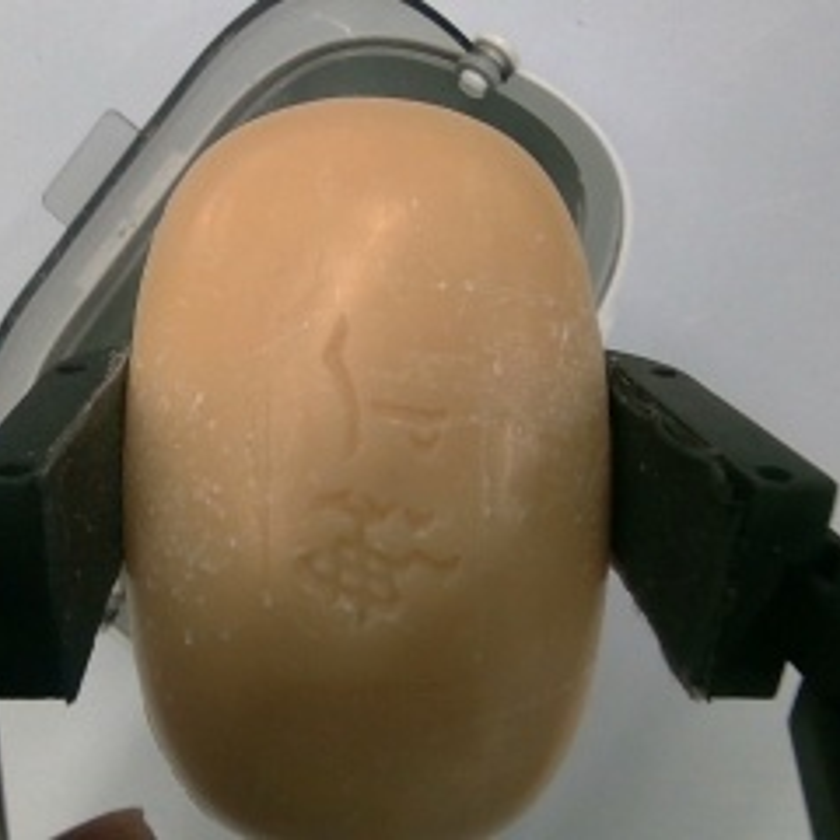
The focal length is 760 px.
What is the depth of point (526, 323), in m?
0.081
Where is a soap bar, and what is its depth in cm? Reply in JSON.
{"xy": [369, 446], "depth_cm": 7.6}
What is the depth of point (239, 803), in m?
0.082
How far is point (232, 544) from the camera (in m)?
0.077
